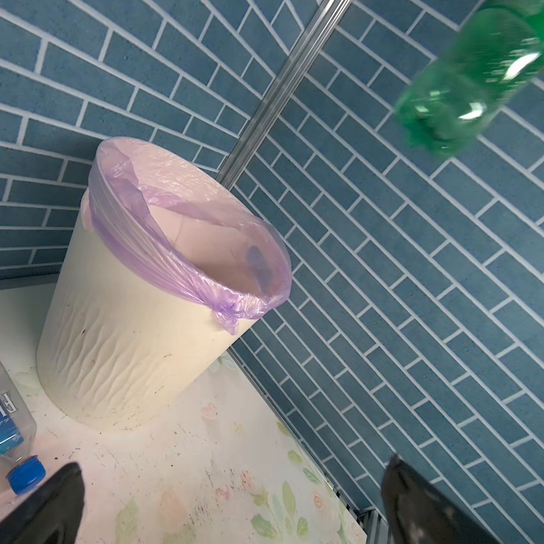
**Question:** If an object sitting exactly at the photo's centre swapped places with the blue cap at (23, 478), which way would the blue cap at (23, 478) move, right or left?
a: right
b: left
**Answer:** a

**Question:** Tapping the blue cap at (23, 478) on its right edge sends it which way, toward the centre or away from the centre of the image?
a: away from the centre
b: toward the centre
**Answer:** a

